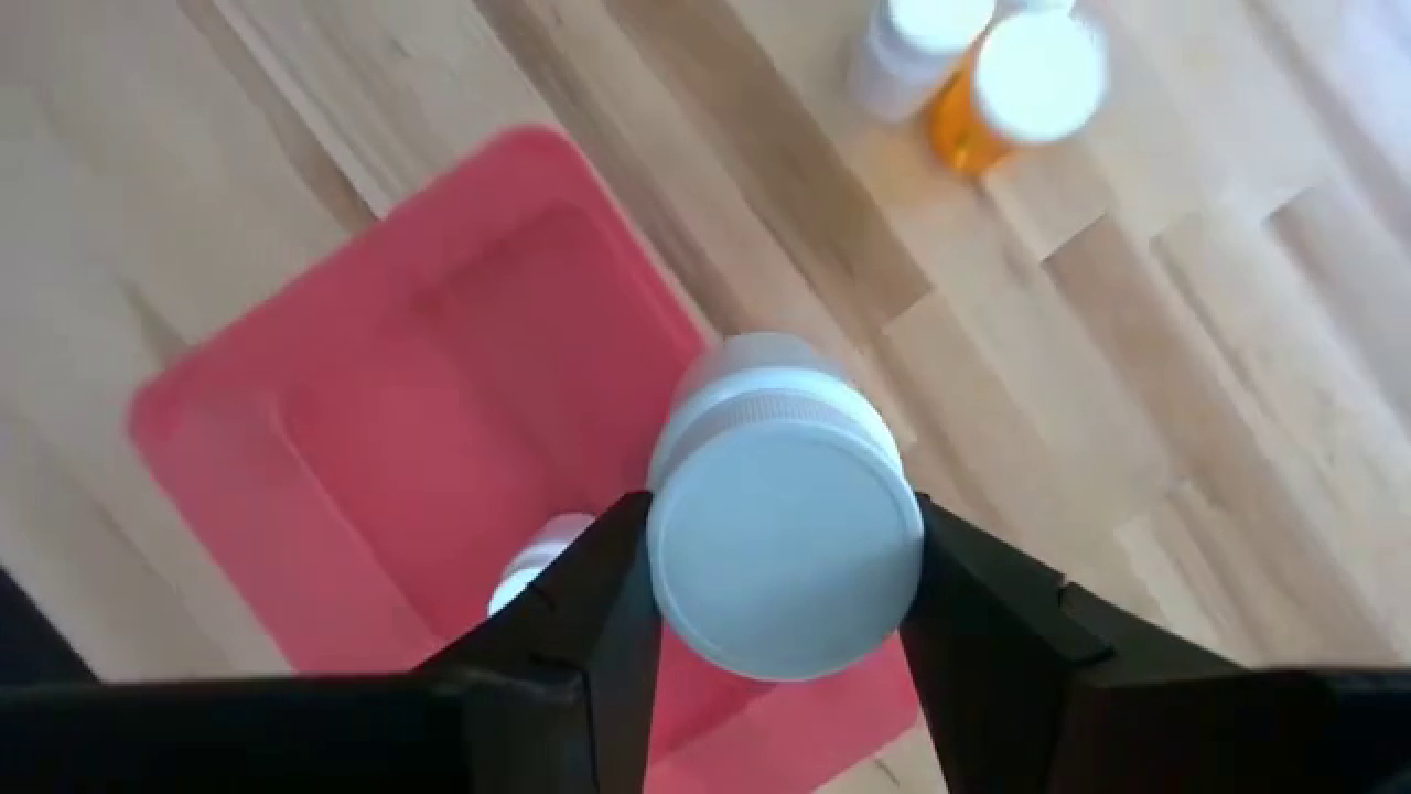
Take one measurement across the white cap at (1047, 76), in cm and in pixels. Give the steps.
True span ≈ 4.5 cm
Edges: (976, 85), (1105, 69)
Span in pixels = sqrt((1105 - 976)^2 + (85 - 69)^2) = 130 px
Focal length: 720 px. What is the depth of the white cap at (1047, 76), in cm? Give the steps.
Depth = focal length * true span / span in pixels = 720 * 4.5 / 130 = 24.9 cm
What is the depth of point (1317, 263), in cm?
31.2
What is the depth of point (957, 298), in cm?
31.2
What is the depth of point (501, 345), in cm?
31.0
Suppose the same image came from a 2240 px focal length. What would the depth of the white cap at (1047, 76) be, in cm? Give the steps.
Depth = focal length * true span / span in pixels = 2240 * 4.5 / 130 = 77.5 cm
